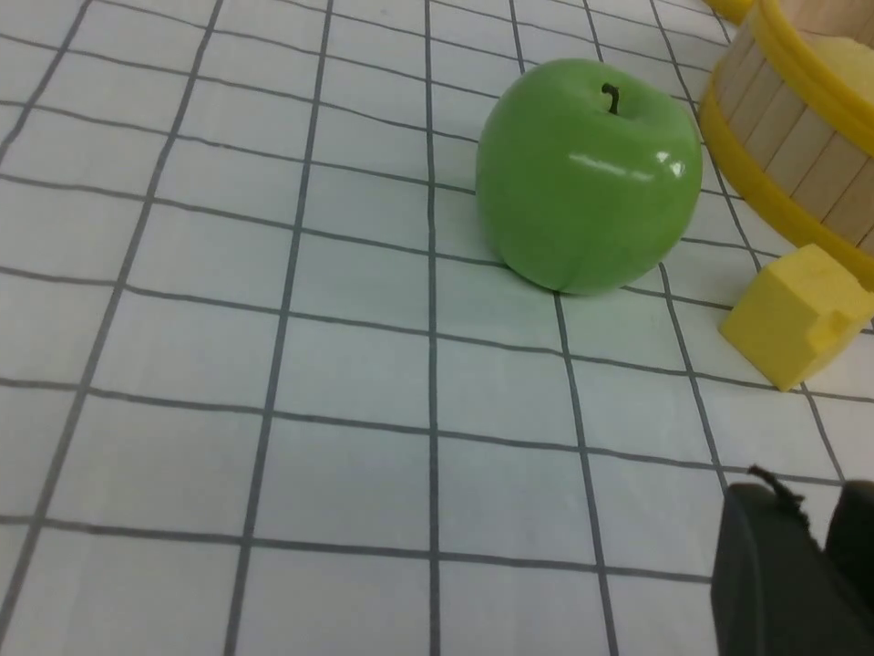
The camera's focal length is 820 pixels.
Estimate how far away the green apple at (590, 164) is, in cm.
27.9
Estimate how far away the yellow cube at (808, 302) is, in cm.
29.2
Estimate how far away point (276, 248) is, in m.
0.28
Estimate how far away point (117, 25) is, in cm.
33.8
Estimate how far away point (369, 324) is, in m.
0.27
